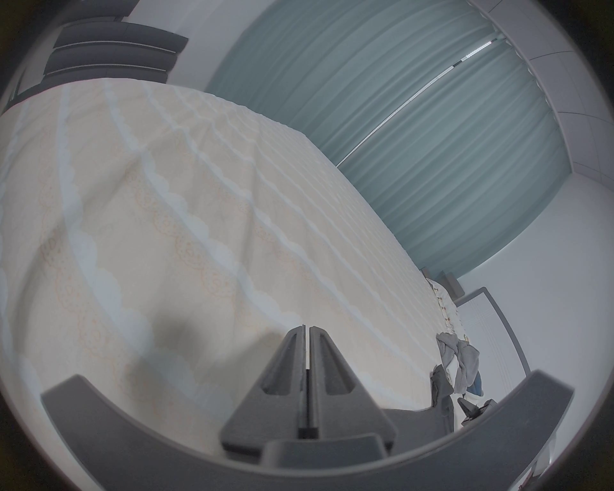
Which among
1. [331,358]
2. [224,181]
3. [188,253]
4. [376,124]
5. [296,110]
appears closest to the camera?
[331,358]

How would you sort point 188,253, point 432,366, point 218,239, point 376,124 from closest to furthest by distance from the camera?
1. point 188,253
2. point 218,239
3. point 432,366
4. point 376,124

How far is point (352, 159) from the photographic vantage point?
4.157ft

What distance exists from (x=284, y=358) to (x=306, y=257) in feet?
0.454

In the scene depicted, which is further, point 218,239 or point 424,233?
point 424,233

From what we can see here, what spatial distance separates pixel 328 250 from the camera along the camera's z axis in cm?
24.8

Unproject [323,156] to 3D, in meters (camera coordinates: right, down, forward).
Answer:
(0.099, -0.507, 0.865)

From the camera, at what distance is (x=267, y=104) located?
1276 millimetres

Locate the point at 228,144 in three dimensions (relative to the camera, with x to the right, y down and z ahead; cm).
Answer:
(-12.5, -16.5, 22.9)

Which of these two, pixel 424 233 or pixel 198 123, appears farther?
pixel 424 233

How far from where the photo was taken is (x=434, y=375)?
10.20 inches

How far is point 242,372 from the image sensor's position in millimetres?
83

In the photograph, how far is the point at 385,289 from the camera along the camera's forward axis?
1.091ft

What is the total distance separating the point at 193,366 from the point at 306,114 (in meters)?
1.674

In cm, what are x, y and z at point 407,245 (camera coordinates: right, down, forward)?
(98.9, -0.7, 145.8)

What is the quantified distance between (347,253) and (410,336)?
0.238 m

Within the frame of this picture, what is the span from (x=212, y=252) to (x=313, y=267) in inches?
4.58

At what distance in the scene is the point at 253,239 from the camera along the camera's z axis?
6.06 inches

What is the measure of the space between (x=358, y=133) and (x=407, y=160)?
1.509ft

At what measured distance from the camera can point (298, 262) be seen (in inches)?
7.16

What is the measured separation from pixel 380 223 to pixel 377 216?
11.1cm

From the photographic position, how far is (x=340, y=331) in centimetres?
16.4
